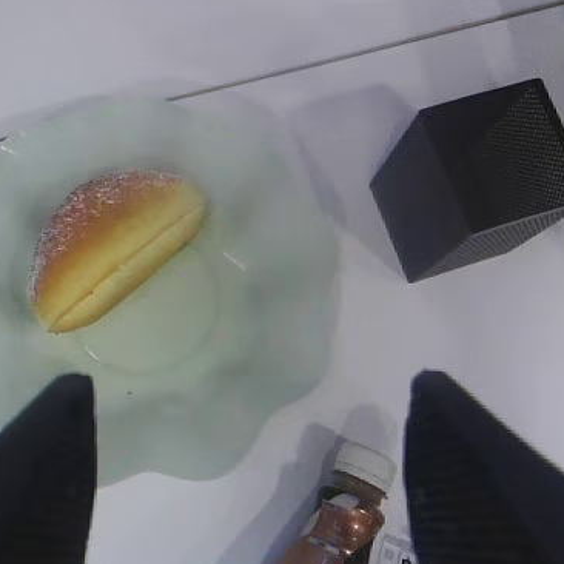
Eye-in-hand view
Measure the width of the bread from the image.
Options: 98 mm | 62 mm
62 mm
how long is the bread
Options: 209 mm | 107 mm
107 mm
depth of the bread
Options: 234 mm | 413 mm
413 mm
